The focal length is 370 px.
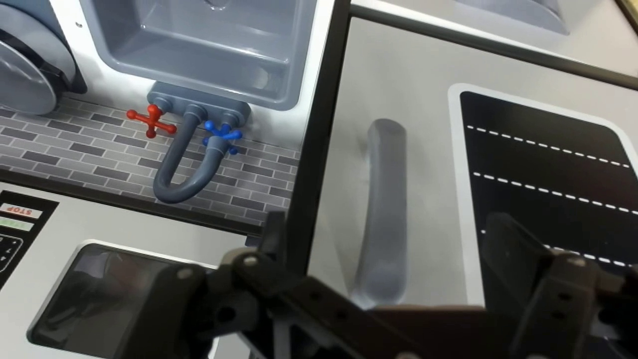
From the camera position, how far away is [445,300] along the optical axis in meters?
0.163

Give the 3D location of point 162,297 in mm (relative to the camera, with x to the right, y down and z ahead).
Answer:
(-41, 31, 97)

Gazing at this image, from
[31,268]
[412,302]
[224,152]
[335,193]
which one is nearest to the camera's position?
[412,302]

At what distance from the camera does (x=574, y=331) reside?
0.260 ft

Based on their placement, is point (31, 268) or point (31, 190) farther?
point (31, 190)

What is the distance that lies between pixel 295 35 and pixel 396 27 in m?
0.147

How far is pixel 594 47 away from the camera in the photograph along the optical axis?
12.46 inches

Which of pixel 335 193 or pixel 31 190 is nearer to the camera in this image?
pixel 335 193

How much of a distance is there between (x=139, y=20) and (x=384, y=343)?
21.20 inches

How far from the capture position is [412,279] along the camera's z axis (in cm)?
16.6

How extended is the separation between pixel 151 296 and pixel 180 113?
421mm

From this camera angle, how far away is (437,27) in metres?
0.290

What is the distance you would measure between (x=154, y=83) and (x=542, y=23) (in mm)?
437

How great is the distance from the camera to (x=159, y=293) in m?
0.098

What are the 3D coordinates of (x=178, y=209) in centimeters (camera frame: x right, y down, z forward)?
(-12.4, 2.5, 32.4)

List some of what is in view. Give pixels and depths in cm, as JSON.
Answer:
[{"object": "upright grey handle", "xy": [388, 210], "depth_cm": 15.1}]

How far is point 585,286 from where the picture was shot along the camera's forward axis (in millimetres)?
97

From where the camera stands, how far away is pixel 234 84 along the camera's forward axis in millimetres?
467
